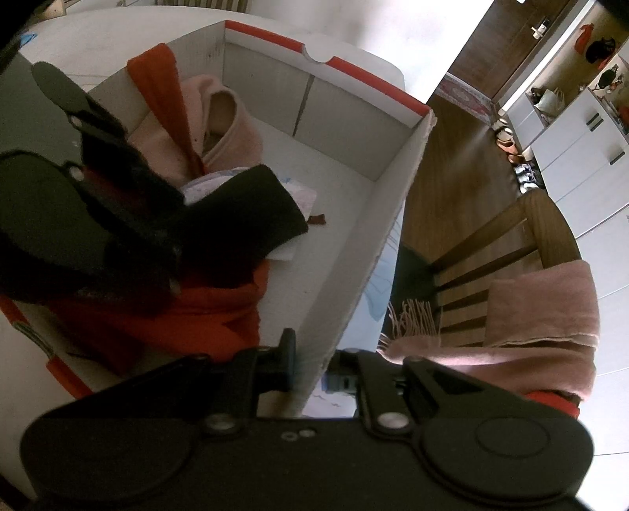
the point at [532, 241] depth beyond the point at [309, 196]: 15.7 cm
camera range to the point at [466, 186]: 152.6 cm
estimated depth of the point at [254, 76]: 23.6 cm
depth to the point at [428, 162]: 150.6 cm
